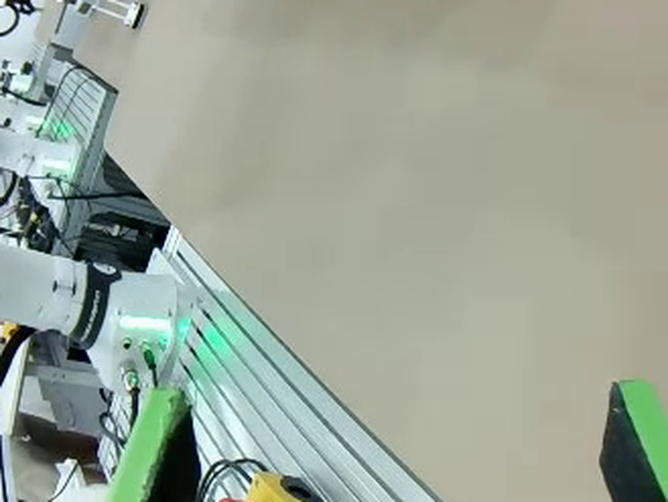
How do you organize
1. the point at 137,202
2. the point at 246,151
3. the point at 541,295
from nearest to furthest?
the point at 541,295 → the point at 246,151 → the point at 137,202

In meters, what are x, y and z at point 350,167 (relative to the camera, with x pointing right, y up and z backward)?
(0.011, 0.061, -0.541)

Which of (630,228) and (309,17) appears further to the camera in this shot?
(309,17)

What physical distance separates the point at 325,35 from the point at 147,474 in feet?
1.821

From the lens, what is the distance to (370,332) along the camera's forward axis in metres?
0.474

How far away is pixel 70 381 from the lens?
8.090 feet

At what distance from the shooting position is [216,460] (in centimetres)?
91.6

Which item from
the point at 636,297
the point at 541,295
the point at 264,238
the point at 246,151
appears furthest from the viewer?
the point at 246,151

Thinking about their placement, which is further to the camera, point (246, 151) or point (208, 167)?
point (208, 167)

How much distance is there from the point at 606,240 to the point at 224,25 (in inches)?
24.85

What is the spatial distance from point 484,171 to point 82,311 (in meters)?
0.769

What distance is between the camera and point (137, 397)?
1.069 meters

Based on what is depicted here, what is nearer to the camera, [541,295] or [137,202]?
[541,295]

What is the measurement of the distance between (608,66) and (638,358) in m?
0.154

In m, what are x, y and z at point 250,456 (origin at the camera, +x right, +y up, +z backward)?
(-0.102, -0.243, -0.852)

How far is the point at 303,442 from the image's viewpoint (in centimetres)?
76.9

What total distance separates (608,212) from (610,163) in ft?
0.083

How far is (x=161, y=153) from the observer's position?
0.907 meters

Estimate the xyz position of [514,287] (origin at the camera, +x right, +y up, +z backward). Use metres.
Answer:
(0.095, -0.020, -0.382)

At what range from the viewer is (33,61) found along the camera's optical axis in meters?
3.623

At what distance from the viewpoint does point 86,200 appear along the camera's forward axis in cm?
202.4

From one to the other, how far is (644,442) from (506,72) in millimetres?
347

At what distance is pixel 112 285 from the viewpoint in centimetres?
106.3
